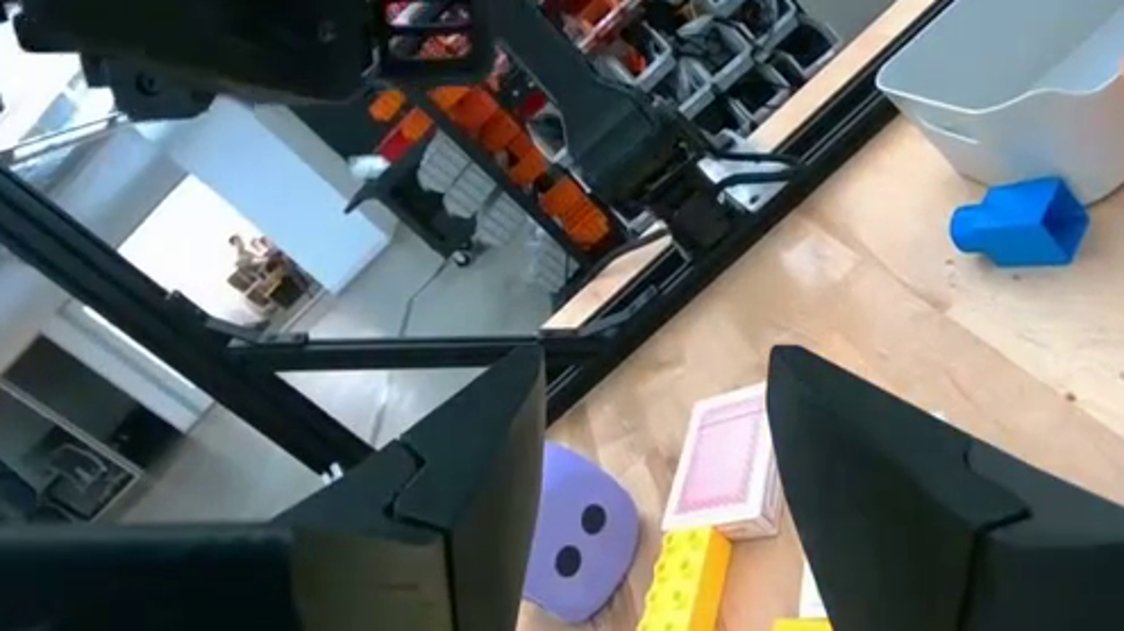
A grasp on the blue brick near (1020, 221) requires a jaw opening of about 4.3 cm.
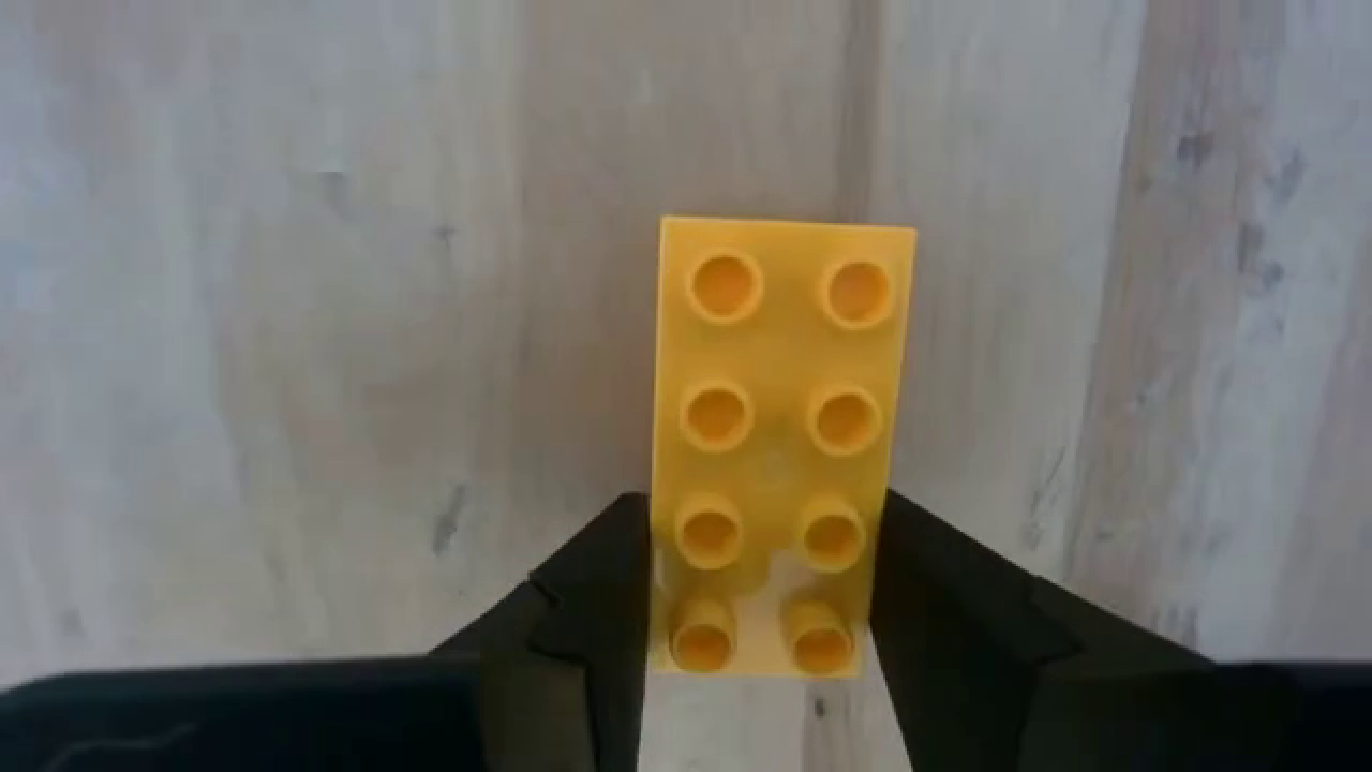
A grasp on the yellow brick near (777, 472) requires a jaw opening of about 3.0 cm.
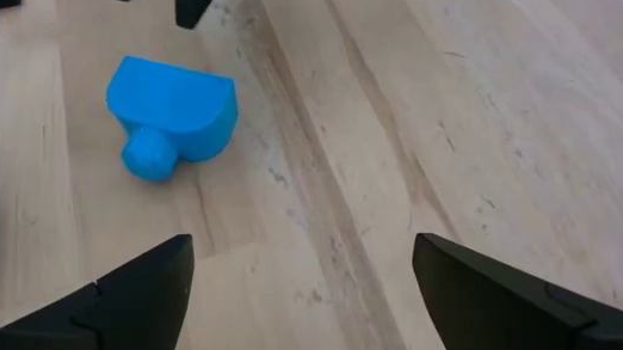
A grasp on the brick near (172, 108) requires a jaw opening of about 6.2 cm.
